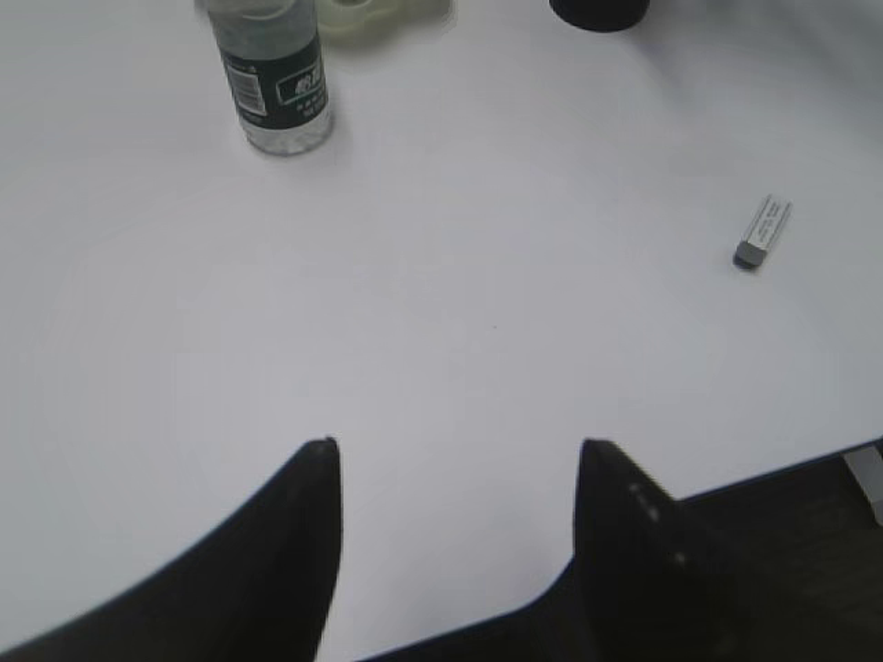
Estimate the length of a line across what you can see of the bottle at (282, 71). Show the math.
Actual size: about 5.3 cm
Opposite edges: (228, 80), (321, 66)
Size in pixels = sqrt((321 - 228)^2 + (80 - 66)^2) = 94 px
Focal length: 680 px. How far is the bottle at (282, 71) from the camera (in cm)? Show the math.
Distance from the camera = focal length * actual size / size in pixels = 680 * 5.3 / 94 = 38.3 cm
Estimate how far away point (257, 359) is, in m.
0.364
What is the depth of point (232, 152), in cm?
44.0
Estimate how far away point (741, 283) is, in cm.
40.0
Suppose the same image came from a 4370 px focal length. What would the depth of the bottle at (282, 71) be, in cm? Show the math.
Distance from the camera = focal length * actual size / size in pixels = 4370 * 5.3 / 94 = 246.4 cm
